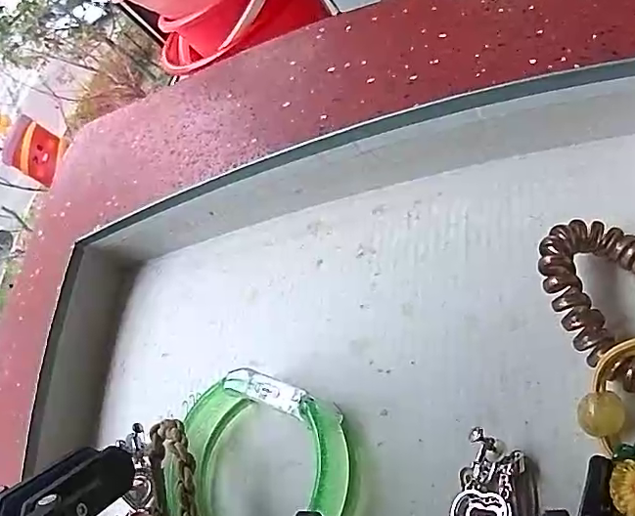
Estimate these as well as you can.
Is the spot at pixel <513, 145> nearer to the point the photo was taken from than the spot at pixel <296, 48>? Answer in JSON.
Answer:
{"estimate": true}
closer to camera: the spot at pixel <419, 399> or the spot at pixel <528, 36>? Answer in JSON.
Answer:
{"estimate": "spot at pixel <419, 399>"}
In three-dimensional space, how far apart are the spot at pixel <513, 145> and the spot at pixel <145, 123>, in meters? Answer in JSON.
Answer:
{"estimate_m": 0.286}
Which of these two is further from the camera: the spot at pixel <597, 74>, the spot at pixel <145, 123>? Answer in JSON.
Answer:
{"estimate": "spot at pixel <145, 123>"}
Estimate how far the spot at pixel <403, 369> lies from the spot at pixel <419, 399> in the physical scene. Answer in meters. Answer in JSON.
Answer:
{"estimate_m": 0.012}
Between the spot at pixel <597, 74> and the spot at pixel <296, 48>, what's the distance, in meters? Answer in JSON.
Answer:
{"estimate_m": 0.213}
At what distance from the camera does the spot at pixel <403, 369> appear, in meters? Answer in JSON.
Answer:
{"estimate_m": 0.197}
